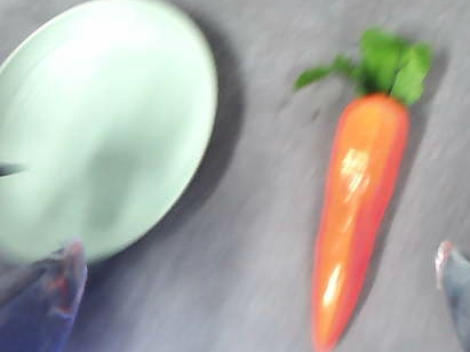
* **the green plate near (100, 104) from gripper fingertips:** 0.30 m.
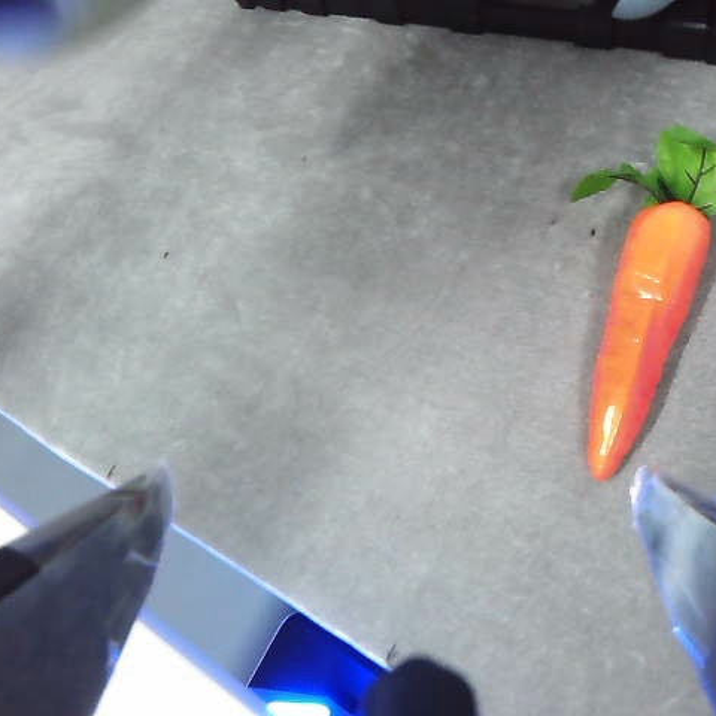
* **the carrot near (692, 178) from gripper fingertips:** 0.28 m.
